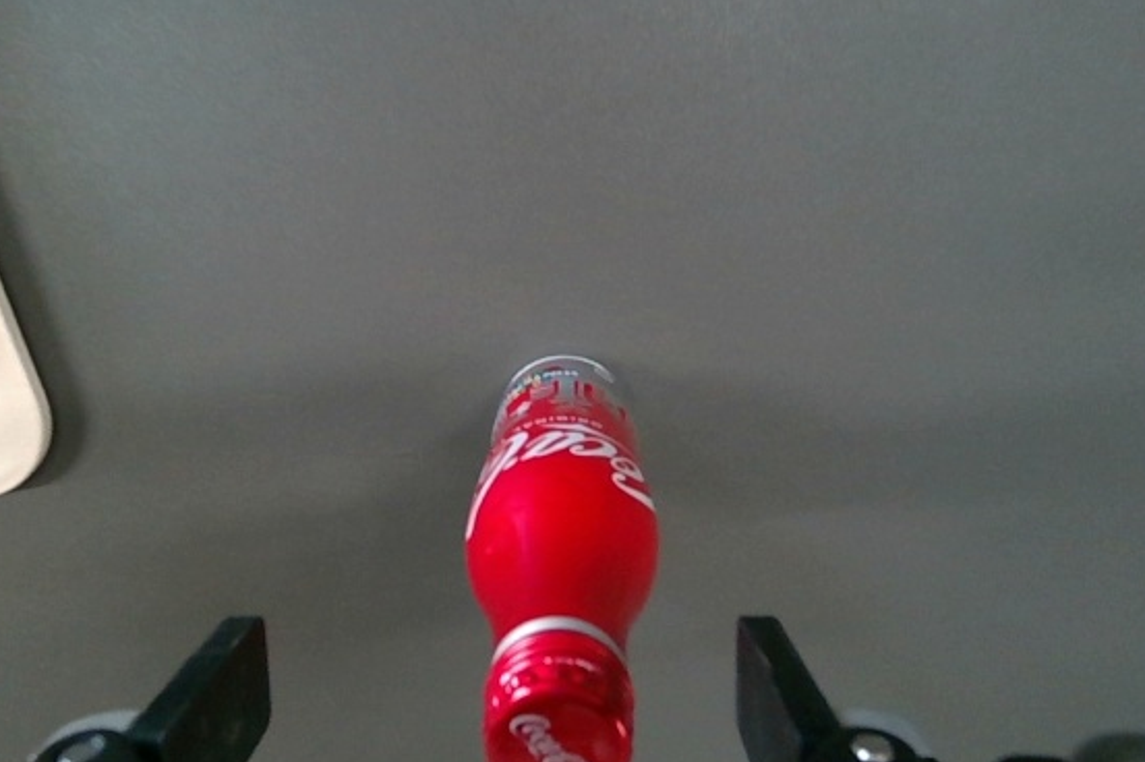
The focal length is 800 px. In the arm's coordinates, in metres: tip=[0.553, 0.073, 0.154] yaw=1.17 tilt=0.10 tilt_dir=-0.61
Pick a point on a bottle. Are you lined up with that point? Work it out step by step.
Bottle: at (564, 543)
Going straight down, the gripper lands at: (493, 631)
Offset right in the picture: about 0.014 m
Offset up in the picture: about 0.013 m
Picture right, in the arm's axes = (cos(yaw), sin(yaw)) = (cos(1.17), sin(1.17)) = (0.390, 0.921)
Picture up, in the arm's axes = (-sin(yaw), cos(yaw)) = (-0.921, 0.390)
Move = offset right * picture right + offset up * picture up = 0.014 * (0.390, 0.921) + 0.013 * (-0.921, 0.390) = (-0.007, 0.018) m
New position = tip + move = (0.553, 0.073) + (-0.007, 0.018) = (0.546, 0.091) m
Length of the move = sqrt((-0.007)^2 + 0.018^2) = 0.019 m
Lined up (within 0.02 m)? 0.019 < 0.02, so yes
